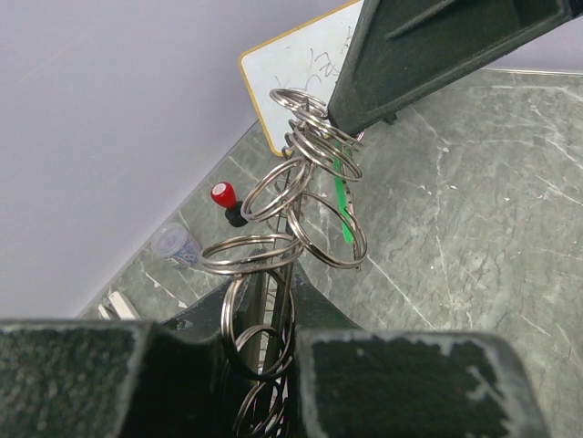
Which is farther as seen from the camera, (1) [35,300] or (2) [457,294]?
(1) [35,300]

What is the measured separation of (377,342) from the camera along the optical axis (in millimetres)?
34

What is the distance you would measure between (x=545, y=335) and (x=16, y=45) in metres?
0.695

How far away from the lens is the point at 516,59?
616mm

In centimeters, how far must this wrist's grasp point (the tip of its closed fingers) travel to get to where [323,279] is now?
33.5

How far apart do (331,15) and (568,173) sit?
1.481ft

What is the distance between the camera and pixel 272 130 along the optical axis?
0.629 m

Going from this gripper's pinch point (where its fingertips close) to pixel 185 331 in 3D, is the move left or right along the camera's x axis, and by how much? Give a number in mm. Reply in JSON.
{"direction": "left", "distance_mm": 23}

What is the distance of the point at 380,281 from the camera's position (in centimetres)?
44.7

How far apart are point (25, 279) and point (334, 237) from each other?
48.0 centimetres

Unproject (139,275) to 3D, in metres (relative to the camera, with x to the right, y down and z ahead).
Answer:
(-0.258, 0.092, 0.609)

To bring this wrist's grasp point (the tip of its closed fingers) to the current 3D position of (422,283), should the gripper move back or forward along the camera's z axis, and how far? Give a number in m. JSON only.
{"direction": "forward", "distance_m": 0.276}

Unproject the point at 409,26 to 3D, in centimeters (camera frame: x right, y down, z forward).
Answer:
(4.1, -6.7, 12.3)

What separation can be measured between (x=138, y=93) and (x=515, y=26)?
1.913 ft

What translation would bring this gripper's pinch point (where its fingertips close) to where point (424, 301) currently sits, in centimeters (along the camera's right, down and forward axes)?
(15.3, 7.4, 26.2)

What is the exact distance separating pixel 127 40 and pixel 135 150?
6.69 inches

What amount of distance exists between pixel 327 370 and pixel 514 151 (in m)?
0.562

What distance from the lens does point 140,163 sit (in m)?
0.626

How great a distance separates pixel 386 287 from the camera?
43.8cm

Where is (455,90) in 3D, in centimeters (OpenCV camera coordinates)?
(28.3, -22.3, 60.5)

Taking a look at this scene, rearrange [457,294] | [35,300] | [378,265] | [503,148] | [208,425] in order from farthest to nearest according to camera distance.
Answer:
1. [35,300]
2. [503,148]
3. [378,265]
4. [457,294]
5. [208,425]

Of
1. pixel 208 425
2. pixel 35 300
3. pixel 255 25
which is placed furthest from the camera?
pixel 255 25

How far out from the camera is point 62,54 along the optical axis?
19.20 inches

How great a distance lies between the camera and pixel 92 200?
0.584m

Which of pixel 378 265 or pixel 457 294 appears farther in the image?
pixel 378 265

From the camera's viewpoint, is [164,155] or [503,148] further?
[164,155]

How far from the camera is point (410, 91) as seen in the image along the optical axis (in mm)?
129
